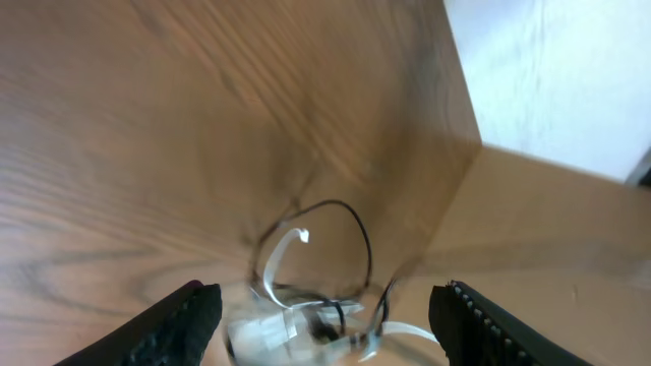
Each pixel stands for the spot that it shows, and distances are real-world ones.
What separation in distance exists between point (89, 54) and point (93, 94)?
0.095ft

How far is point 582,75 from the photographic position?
0.568 metres

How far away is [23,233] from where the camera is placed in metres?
0.253

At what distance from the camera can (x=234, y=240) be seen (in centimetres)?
41.7

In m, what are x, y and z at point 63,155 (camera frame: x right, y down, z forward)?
(-0.205, -0.022, 0.253)

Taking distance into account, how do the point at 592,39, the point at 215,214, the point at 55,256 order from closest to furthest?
the point at 55,256 < the point at 215,214 < the point at 592,39

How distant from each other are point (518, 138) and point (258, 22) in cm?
81.1

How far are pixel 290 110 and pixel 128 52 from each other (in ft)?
0.604

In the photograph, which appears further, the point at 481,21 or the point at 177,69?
the point at 481,21

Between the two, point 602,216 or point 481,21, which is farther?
point 602,216

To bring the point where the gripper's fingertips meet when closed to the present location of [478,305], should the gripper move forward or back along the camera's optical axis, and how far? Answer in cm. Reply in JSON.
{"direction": "back", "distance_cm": 1.7}

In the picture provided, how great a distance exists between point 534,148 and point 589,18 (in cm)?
50.0

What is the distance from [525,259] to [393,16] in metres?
0.730

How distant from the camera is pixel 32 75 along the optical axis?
224 millimetres

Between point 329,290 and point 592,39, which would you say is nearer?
point 592,39

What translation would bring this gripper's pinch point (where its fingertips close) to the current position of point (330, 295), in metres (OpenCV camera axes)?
(0.006, 0.189, 0.563)

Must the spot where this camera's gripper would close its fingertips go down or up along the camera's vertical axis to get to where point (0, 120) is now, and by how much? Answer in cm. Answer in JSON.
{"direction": "up", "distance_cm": 7.6}

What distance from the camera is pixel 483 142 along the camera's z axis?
1022 millimetres

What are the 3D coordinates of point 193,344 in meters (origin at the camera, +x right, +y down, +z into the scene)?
(-0.036, 0.043, 0.087)

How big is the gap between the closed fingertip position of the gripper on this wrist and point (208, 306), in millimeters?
35

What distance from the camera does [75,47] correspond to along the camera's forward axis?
0.234 meters

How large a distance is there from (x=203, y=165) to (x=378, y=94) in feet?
0.997

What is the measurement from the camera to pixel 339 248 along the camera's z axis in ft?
2.020

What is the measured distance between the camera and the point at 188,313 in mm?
84

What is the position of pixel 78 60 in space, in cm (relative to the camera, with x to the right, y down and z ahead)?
(-18.2, -9.0, 23.9)

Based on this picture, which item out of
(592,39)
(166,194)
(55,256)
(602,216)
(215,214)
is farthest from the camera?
(602,216)

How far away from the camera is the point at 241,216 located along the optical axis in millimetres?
412
